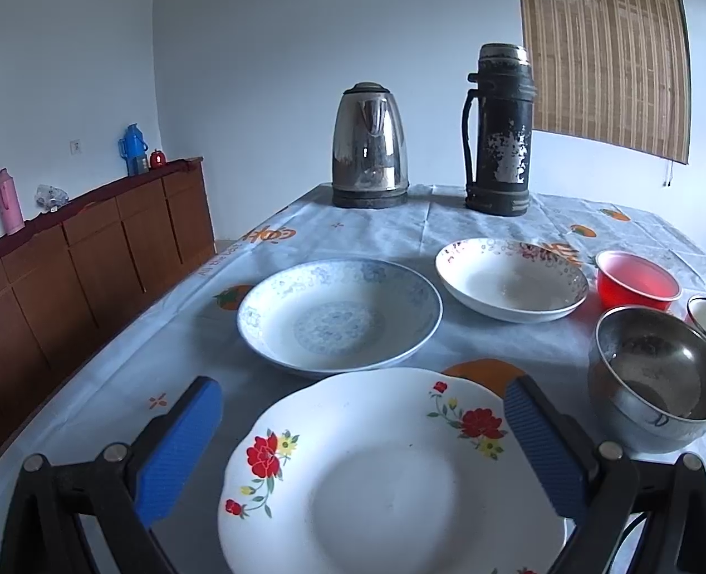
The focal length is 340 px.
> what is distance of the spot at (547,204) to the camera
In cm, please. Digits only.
66.4
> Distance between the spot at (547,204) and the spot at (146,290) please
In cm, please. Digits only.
216.1
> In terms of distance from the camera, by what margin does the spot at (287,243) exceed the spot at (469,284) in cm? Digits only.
13.6
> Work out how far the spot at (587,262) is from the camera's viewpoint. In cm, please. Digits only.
40.9
